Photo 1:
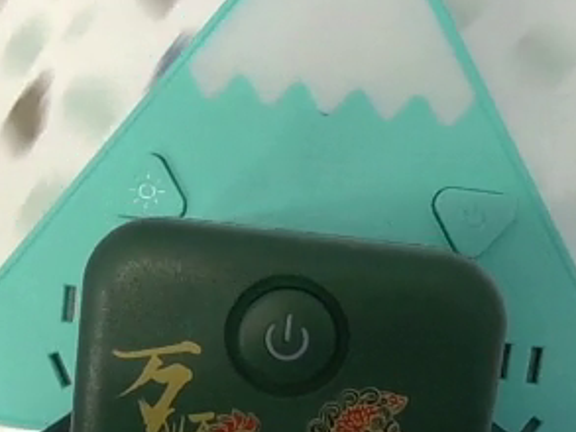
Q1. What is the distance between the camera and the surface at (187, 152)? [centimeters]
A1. The camera is 15.0 cm from the surface at (187, 152).

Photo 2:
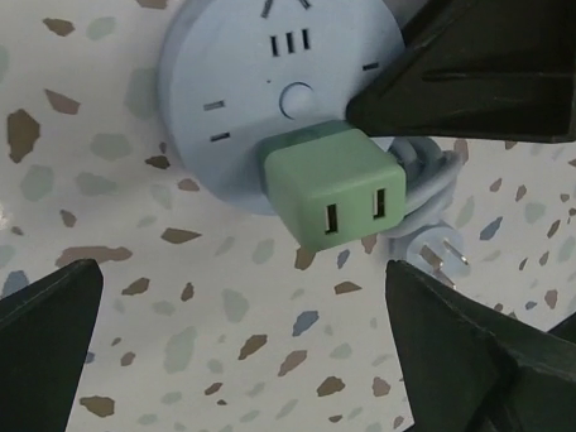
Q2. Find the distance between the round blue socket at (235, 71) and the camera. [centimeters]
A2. 17.5 cm from the camera.

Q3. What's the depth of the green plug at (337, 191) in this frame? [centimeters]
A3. Looks like 16.0 cm.

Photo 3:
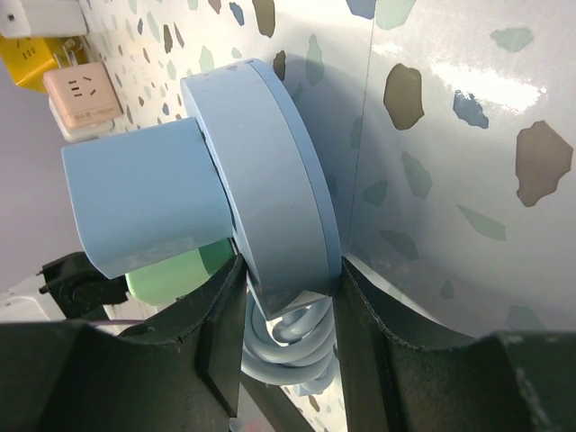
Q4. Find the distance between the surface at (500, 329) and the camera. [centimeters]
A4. About 11.1 cm.

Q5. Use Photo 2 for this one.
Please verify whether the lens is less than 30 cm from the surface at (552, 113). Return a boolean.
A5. true

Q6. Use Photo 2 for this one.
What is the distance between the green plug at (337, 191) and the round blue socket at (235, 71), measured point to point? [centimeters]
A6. About 5.8 cm apart.

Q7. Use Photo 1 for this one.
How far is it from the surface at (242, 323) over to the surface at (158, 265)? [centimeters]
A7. 1.3 cm or so.

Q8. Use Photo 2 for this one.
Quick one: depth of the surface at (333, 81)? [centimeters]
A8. 19.1 cm.

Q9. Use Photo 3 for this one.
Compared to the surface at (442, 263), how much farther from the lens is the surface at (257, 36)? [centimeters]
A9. Something like 2.8 cm.

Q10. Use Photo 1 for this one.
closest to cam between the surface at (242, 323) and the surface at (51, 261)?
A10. Going with the surface at (242, 323).

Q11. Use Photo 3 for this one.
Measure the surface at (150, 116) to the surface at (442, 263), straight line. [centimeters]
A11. Best guess: 28.5 cm.

